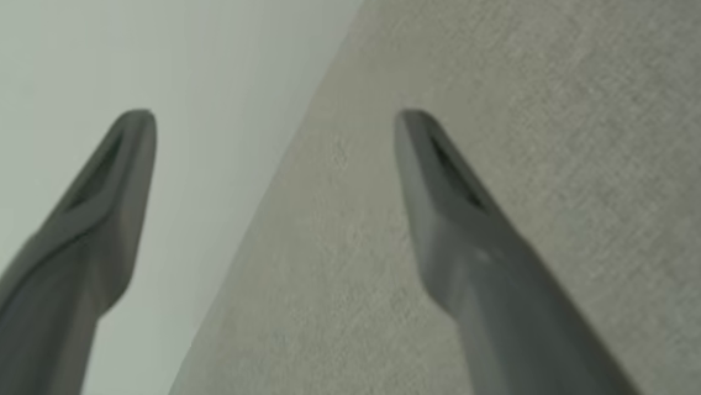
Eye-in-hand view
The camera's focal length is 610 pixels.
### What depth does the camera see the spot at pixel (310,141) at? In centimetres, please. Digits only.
43.8

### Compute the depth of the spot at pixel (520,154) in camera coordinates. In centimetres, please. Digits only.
22.4

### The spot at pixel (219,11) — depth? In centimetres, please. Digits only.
61.1

